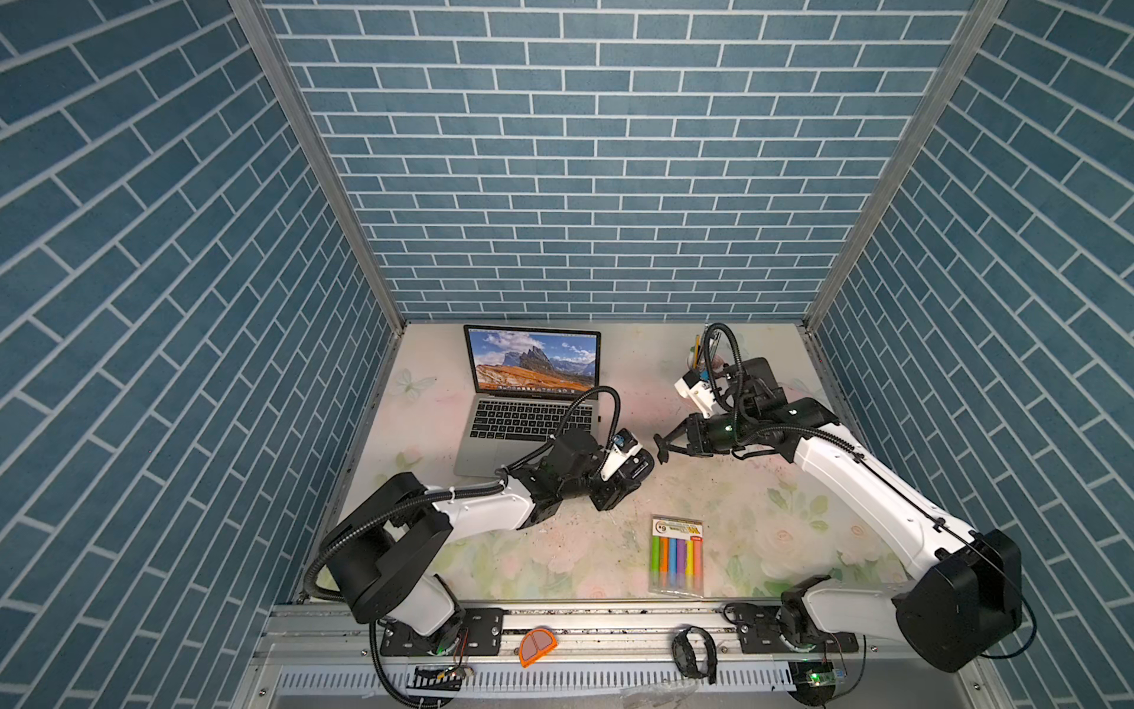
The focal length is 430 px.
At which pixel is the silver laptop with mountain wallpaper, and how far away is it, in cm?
(522, 384), 103.6 cm
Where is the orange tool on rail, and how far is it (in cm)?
(536, 644), 71.3 cm
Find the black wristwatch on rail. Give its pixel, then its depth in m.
(685, 656), 0.693 m
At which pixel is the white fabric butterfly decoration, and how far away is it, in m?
(403, 376), 1.115 m
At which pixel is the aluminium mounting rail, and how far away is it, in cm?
(677, 654), 72.5 cm
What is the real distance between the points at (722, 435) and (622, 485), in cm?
20.5
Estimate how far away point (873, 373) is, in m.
1.022
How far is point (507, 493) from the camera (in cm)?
59.6
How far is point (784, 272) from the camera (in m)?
1.147
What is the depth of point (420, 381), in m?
1.106
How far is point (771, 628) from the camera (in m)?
0.752
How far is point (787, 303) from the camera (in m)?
1.231
